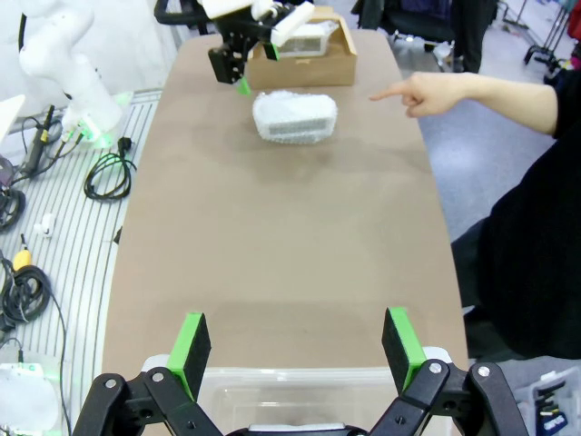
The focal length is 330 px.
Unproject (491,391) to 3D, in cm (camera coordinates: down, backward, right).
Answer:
(5.6, -8.7, 6.8)

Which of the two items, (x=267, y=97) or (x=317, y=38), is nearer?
(x=267, y=97)

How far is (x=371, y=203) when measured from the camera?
0.580 meters

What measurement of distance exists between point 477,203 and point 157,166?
5.310 feet

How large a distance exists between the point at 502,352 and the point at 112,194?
1.059m

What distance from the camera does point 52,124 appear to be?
920mm

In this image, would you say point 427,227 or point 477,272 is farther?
point 477,272

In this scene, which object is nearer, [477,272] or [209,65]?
[477,272]

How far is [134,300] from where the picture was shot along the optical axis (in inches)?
20.06

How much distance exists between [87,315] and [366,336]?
23.25 inches

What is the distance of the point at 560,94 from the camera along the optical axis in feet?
1.326

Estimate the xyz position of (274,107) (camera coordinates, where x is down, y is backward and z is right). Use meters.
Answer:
(-0.215, -0.582, -0.029)

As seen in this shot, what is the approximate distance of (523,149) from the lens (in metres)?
1.814

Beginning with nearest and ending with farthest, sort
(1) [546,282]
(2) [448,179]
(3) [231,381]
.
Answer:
(3) [231,381] < (1) [546,282] < (2) [448,179]

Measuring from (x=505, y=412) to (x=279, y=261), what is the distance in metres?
0.467

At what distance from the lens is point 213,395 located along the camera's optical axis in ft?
1.440

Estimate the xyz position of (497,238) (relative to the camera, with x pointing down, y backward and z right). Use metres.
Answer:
(0.028, -0.603, 0.436)

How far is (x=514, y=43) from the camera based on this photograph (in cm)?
252.5

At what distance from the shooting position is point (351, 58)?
65.4 cm

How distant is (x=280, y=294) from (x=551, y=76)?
349.8 cm

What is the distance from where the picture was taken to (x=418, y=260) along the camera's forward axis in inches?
20.78

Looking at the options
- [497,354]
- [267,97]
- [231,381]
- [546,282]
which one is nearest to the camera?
[231,381]

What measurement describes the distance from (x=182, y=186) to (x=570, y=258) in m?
0.688
